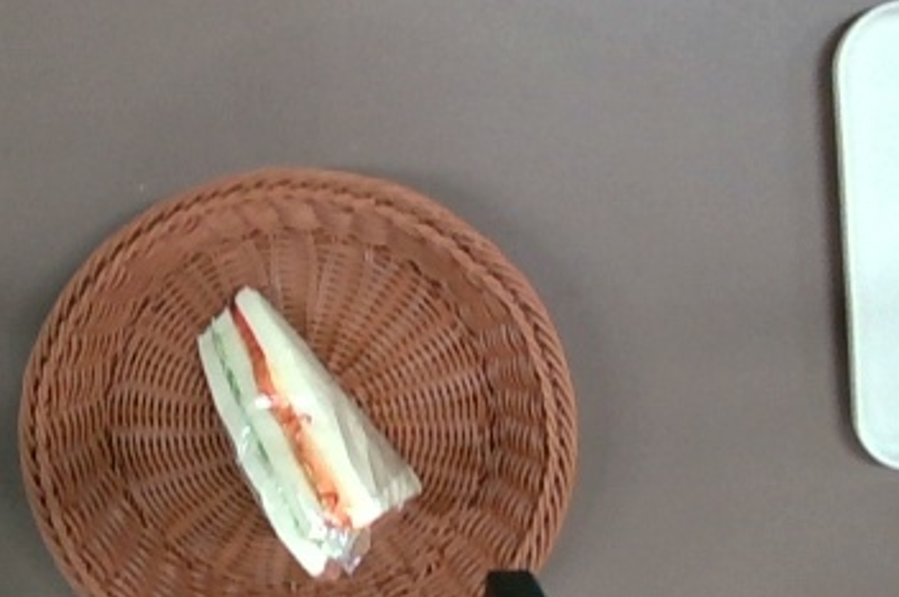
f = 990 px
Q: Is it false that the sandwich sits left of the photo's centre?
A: No
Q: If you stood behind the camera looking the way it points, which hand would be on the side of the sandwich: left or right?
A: Left
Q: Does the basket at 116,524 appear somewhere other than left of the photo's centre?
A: No
